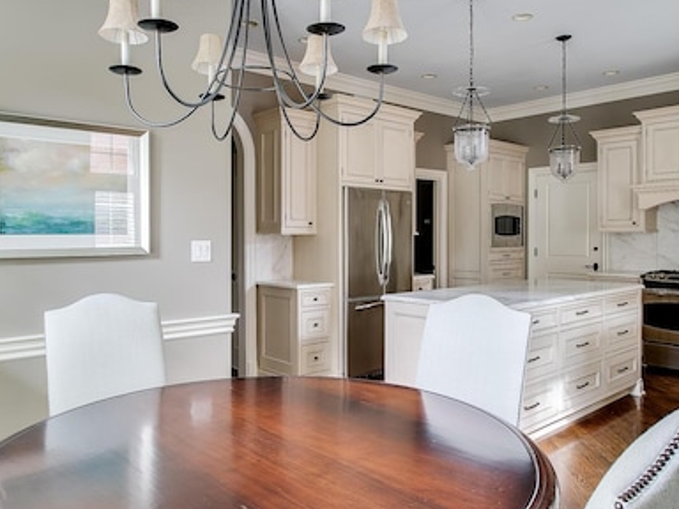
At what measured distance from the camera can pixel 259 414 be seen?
61.2 inches

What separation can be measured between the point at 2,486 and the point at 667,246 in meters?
5.91

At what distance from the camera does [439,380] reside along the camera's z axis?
2093 millimetres

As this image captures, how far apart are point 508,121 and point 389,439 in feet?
19.8

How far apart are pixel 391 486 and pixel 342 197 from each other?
3.50 metres

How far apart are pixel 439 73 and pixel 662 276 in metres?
2.80

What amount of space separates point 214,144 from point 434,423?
83.0 inches

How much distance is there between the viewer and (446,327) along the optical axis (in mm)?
2115

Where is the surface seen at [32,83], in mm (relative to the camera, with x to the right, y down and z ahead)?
(-1355, -754, 2400)

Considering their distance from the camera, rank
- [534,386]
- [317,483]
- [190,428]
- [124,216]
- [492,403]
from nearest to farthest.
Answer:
[317,483], [190,428], [492,403], [124,216], [534,386]

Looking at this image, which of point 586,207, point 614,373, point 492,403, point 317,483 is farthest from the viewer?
point 586,207

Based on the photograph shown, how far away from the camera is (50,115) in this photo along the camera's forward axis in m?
2.45

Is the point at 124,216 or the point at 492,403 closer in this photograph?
the point at 492,403

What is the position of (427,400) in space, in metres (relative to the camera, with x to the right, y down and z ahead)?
(0.26, 0.44, 1.68)

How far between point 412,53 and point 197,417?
3935 millimetres

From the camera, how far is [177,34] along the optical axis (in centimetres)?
285

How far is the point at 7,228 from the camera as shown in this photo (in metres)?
2.34

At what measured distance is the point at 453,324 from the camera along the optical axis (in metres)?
2.10

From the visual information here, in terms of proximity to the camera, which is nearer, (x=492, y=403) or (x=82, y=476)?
(x=82, y=476)

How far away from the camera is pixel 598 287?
13.1 feet

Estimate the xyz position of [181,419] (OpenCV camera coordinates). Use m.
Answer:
(-0.43, 0.45, 1.50)

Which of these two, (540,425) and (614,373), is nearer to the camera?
(540,425)

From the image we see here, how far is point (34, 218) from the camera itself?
2.41m
